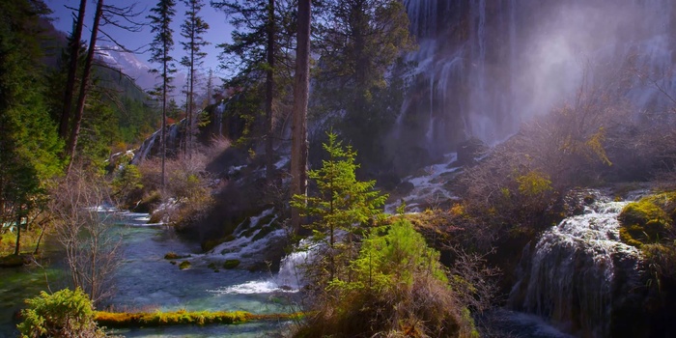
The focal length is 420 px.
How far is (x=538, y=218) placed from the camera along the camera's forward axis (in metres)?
10.4

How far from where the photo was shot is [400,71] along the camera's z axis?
22266mm

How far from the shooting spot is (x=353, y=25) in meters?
20.9

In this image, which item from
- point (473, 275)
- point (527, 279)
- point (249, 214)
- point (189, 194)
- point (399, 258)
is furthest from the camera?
point (189, 194)

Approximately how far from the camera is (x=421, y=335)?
4.54 meters

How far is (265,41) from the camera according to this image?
19.3m

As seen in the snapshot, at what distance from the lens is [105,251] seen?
34.7 feet

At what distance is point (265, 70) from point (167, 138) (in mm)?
30474

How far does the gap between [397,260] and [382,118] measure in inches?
642

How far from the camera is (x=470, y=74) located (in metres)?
26.9

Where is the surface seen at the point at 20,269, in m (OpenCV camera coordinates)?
(-9.20, 2.93, 12.11)

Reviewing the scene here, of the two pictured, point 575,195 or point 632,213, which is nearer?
point 632,213

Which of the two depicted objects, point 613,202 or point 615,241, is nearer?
point 615,241

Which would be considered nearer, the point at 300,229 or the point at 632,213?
the point at 632,213

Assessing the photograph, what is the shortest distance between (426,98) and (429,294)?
22994mm

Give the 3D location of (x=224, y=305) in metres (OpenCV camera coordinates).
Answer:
(-2.65, 3.19, 9.76)

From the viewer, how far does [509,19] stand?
87.5 feet

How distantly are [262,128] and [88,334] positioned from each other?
17.7 m

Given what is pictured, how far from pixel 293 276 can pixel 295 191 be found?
3.32 m

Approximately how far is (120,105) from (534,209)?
12.4 m

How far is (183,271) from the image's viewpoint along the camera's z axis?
13.2 metres

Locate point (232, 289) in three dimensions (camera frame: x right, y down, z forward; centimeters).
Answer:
(-287, 326, 1132)

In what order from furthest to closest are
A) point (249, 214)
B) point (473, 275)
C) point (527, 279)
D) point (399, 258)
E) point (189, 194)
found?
point (189, 194) → point (249, 214) → point (527, 279) → point (473, 275) → point (399, 258)
